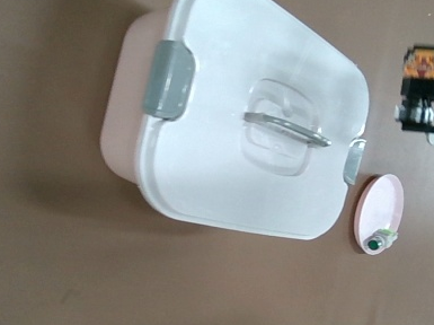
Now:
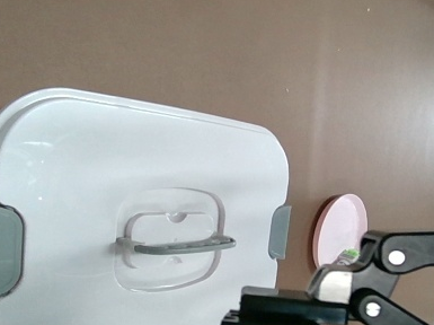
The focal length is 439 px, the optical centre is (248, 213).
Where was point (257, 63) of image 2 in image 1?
[337, 34]
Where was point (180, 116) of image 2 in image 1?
[305, 28]
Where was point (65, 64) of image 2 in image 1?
out of view
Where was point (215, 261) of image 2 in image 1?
[305, 163]
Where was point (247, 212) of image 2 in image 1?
[334, 131]
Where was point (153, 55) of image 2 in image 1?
hidden
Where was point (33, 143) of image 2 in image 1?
[213, 8]
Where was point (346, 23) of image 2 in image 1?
[410, 21]
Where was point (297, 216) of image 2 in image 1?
hidden
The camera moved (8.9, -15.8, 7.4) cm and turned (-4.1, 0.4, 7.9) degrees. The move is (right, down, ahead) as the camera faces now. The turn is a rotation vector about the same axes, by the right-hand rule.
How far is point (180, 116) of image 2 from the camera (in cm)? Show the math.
In image 1: (305, 28)
Lens distortion: small
With the camera's turn undone = (305, 28) rotated by (4.1, -0.4, -7.9) degrees = (275, -16)
Shift in y = -16 - 116 = -132 px
Pixels from centre = -16 - 213 = -229 px
Depth = (focal length * move down - pixels from centre * move ahead) / shift = (439 * (-15.8) - (-229) * 7.4) / (-132) = (-6936.2 - (-1694.6)) / (-132) = -5241.6 / (-132) = 39.7 cm
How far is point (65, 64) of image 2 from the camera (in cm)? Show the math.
In image 1: out of view, so can't triangulate
Depth by eye ≈ 46.0 cm
